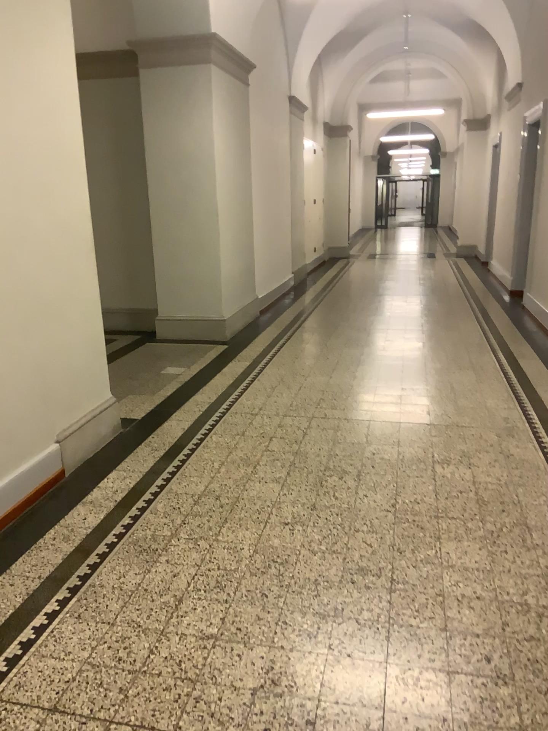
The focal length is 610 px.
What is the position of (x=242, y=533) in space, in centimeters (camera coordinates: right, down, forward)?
(-14, 82, 281)

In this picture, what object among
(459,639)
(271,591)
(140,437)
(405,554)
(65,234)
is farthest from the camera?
(140,437)

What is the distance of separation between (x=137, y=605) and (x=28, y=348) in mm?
1503

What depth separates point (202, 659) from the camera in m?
2.05

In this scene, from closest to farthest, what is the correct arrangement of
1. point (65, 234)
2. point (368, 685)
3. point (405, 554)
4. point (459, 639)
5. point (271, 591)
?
point (368, 685) < point (459, 639) < point (271, 591) < point (405, 554) < point (65, 234)

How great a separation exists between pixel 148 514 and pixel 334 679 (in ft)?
4.44

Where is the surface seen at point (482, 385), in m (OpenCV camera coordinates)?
(1.65, 0.22, 4.77)

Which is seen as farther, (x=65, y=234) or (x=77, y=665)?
(x=65, y=234)

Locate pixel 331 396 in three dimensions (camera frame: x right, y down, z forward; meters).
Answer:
(0.44, 0.30, 4.53)

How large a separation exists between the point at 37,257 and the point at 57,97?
907mm

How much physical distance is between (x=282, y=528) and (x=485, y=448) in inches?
59.0

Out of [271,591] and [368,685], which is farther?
[271,591]

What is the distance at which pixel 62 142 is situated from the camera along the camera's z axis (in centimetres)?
339

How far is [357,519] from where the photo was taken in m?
2.90

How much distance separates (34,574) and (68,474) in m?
0.94

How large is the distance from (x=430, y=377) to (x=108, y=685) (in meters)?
3.66

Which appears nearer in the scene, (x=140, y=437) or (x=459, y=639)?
(x=459, y=639)

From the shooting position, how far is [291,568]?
2.54 metres

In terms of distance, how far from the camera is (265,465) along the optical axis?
11.5ft

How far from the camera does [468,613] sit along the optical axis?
2.24 meters

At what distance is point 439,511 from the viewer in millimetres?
2957

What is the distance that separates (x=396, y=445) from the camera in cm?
372

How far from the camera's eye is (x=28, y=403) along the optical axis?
3.16 metres
